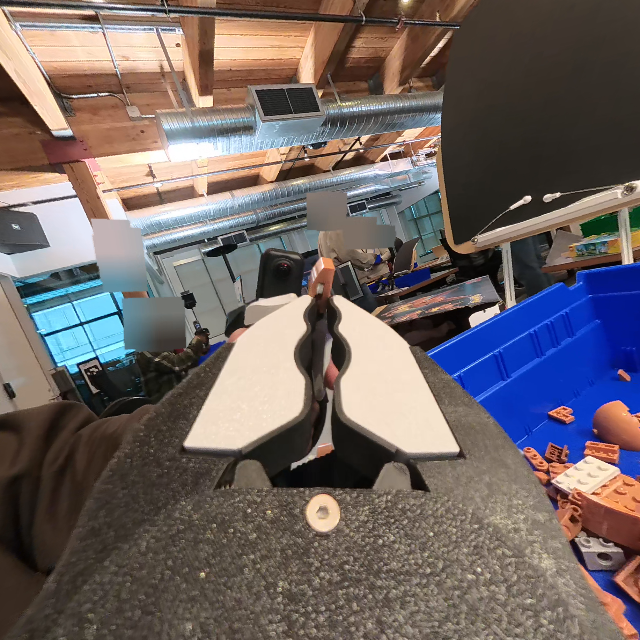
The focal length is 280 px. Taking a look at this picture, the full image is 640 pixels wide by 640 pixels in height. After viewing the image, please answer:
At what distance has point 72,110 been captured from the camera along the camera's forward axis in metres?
2.59

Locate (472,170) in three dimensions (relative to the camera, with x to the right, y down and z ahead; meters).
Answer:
(0.263, -0.258, 0.479)

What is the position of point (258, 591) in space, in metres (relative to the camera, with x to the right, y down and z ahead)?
(-0.009, 0.040, 0.042)

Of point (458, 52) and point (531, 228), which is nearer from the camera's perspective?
point (531, 228)

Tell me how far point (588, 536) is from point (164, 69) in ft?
12.78

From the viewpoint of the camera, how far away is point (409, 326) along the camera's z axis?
0.61 meters

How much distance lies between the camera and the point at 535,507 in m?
0.06

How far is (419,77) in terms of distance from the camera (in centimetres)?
413.2

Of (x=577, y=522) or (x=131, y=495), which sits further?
(x=577, y=522)

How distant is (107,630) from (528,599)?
59 millimetres

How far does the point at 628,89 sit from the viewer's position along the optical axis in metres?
0.30

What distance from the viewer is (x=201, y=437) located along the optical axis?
0.07 meters

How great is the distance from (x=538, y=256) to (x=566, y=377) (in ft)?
7.16

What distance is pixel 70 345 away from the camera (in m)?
4.90

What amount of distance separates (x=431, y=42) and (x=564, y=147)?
3927 mm

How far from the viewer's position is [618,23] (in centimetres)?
30.6

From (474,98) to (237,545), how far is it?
661 mm

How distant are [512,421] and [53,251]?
16.758ft

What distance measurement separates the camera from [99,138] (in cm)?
270.1

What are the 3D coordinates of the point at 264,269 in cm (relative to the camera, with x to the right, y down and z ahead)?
(-5.6, -5.1, 28.3)

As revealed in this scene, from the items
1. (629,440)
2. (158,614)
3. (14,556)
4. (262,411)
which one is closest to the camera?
(158,614)

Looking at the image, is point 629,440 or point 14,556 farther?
point 14,556

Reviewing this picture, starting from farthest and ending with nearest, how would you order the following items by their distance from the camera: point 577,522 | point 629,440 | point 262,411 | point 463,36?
point 463,36, point 629,440, point 577,522, point 262,411
